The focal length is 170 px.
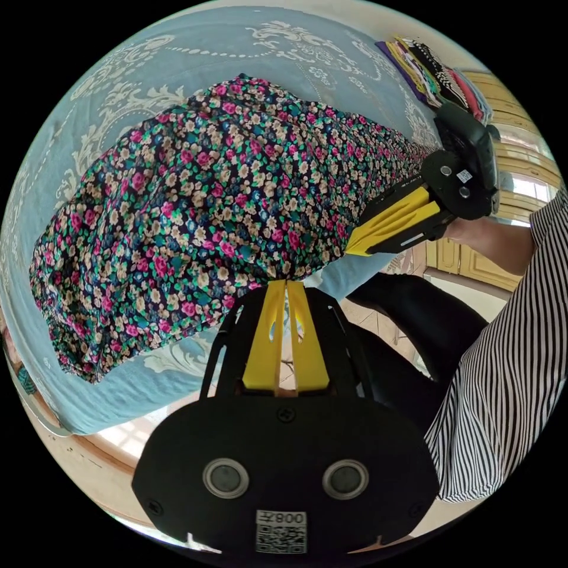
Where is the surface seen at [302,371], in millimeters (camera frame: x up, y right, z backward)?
(-36, 7, -66)

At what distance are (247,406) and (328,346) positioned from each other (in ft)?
0.15

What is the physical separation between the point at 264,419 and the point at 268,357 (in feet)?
0.10

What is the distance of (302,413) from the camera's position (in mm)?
46

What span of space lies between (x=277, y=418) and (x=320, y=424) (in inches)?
0.57

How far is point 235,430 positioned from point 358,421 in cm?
4.2

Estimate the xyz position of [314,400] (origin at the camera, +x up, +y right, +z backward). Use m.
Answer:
(-0.039, 0.010, -0.050)

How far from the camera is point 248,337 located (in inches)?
3.17

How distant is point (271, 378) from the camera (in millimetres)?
64

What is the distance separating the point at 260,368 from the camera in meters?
0.07

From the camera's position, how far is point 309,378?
6.4 centimetres

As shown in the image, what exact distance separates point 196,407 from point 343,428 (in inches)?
2.06

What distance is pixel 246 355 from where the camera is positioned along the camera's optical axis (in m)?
0.07

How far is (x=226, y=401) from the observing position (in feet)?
0.16

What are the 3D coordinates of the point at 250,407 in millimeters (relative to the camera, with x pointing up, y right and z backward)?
(-41, -12, -48)

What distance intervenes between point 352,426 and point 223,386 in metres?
0.05

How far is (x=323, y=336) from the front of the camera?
0.266 ft

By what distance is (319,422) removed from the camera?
0.04 metres
